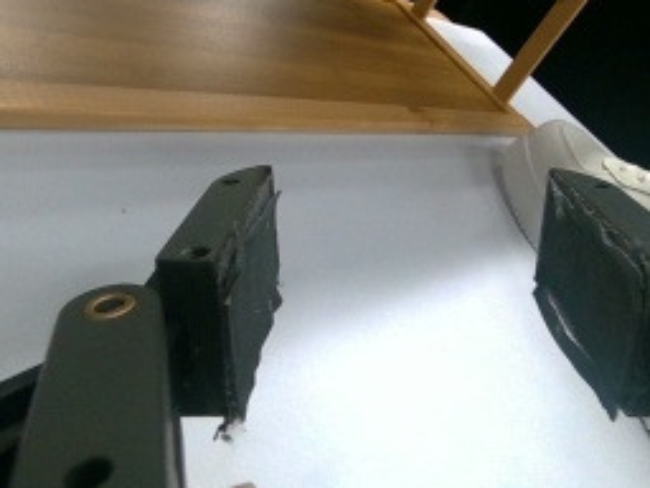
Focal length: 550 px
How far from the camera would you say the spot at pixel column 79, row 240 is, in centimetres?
Around 20.8 centimetres.
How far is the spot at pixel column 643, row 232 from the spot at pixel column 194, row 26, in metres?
Around 0.320 metres.
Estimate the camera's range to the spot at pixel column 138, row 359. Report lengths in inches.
Around 2.7 inches.
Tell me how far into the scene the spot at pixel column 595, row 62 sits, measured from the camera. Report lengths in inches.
Around 48.4 inches.
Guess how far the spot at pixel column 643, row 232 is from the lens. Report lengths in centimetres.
Around 8.0 centimetres.
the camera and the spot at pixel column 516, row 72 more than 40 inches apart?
No.
